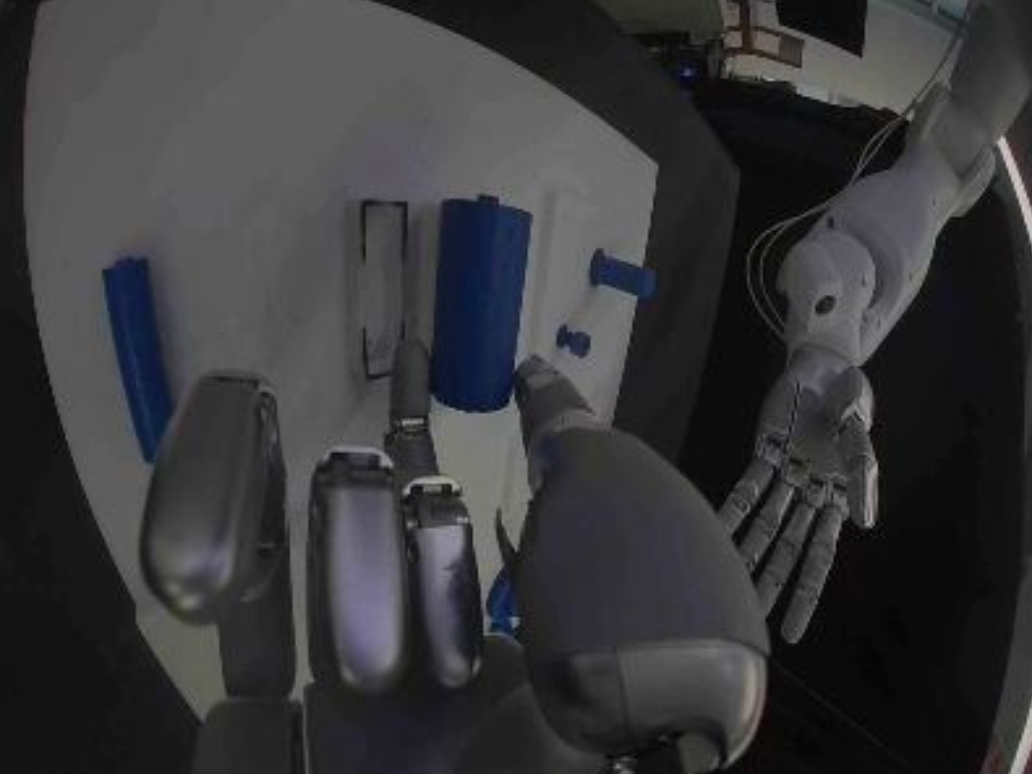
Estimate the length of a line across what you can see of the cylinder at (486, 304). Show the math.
Actual size ≈ 3.0 cm
Endpoints: (437, 300), (520, 308)
Size in pixels = √((520 − 437)² + (308 − 300)²) = 83 px
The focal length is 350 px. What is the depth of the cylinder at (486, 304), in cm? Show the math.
Depth = focal length × actual size / size in pixels = 350 × 3.0 / 83 = 12.7 cm
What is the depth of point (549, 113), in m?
0.163
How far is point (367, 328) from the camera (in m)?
0.133
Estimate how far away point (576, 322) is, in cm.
23.5
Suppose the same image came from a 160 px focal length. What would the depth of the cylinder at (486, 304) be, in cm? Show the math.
Depth = focal length × actual size / size in pixels = 160 × 3.0 / 83 = 5.8 cm
